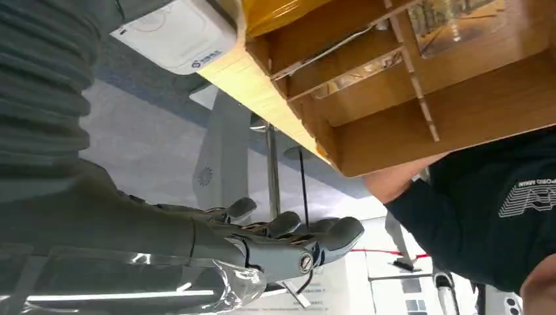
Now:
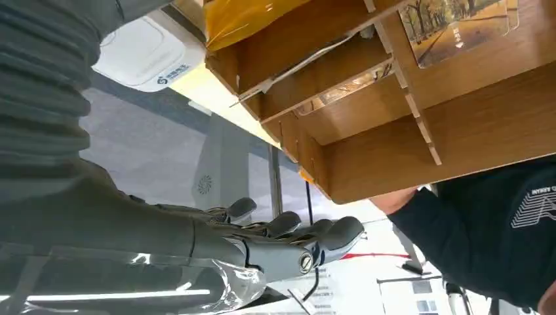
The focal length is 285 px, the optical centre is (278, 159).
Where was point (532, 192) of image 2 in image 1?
[518, 184]
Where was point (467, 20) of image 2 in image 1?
[464, 17]
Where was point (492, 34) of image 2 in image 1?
[483, 31]
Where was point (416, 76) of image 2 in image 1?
[420, 64]
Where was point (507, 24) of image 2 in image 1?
[496, 22]
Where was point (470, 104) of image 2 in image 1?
[464, 90]
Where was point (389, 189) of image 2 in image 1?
[395, 162]
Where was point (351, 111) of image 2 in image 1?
[361, 95]
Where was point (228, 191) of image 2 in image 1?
[228, 183]
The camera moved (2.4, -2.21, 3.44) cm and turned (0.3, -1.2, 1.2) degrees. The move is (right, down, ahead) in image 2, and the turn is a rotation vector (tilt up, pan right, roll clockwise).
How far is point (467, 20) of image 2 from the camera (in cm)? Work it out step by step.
Match in image 1: (464, 17)
Lens distortion: small
Corrected for the turn = (464, 17) rotated by (-0.3, 1.2, -1.2) degrees = (469, 13)
Disparity in y = 13 - 20 = -7 px, too small to triangulate
Depth by eye ~ 18.3 cm
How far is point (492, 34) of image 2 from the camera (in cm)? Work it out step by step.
Match in image 1: (483, 31)
Lens distortion: small
Corrected for the turn = (483, 31) rotated by (-0.3, 1.2, -1.2) degrees = (489, 26)
Disparity in y = 26 - 34 = -8 px, too small to triangulate
Depth by eye ~ 18.7 cm
